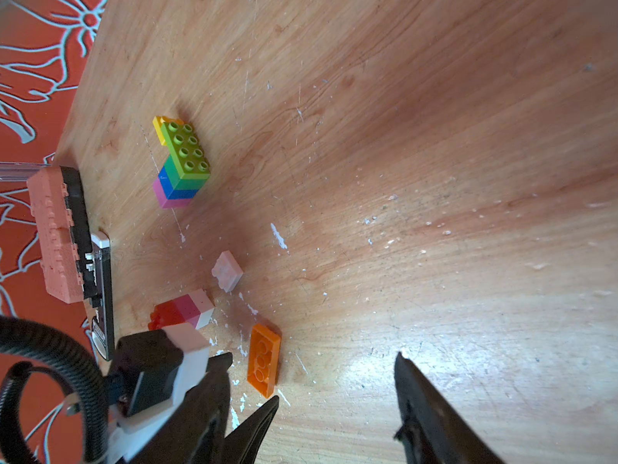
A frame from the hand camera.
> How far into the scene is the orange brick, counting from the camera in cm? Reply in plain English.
26 centimetres from the camera.
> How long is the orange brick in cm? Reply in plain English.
Approximately 7 centimetres.
